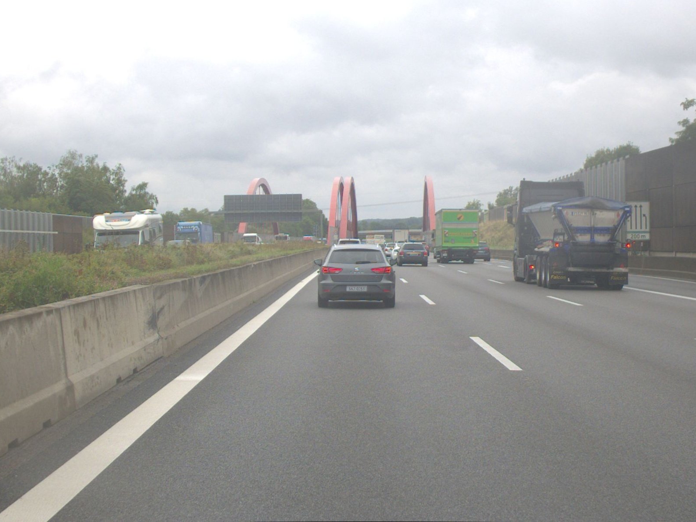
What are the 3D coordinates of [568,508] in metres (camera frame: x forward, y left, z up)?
(8.55, -1.27, -1.41)

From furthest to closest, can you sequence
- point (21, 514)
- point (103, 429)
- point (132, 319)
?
point (132, 319), point (103, 429), point (21, 514)

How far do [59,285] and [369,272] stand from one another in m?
11.1

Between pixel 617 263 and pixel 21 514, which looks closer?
pixel 21 514

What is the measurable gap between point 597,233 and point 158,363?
99.0 feet

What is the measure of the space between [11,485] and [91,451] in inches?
55.6

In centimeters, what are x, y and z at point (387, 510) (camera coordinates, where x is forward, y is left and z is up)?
(840, -22, -140)

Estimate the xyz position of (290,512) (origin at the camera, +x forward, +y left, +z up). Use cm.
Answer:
(841, 32, -141)

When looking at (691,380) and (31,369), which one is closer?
(31,369)

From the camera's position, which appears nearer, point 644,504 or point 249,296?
point 644,504

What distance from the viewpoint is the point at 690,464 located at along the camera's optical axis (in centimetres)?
1028

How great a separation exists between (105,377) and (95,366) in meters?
0.28

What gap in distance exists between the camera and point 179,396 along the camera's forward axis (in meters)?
14.3

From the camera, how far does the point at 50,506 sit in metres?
8.49

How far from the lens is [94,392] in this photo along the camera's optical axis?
13.3 m

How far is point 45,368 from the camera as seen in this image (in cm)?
1150

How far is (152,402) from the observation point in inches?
546

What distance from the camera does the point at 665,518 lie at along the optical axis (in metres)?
8.22

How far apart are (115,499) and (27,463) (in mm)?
1660

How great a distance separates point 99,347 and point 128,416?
1.33 m

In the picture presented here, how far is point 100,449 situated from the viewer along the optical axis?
1065 cm

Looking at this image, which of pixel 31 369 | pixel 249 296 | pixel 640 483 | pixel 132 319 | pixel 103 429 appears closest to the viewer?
pixel 640 483

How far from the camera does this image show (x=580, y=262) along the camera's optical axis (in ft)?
152
